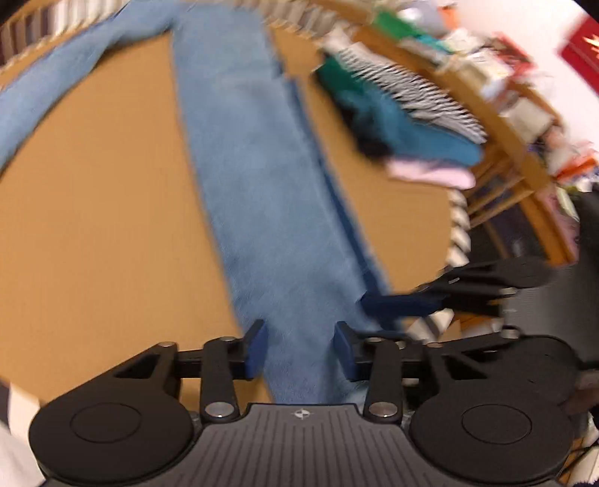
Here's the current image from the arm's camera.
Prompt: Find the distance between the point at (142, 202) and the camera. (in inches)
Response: Roughly 7.1 inches.

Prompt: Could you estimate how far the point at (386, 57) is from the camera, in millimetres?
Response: It's roughly 856 millimetres from the lens.

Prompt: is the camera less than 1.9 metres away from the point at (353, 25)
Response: Yes

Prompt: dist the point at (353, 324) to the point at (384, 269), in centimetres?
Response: Just about 6.6 centimetres.

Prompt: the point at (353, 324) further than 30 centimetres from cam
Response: No

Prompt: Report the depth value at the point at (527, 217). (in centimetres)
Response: Somewhere near 57.1 centimetres.

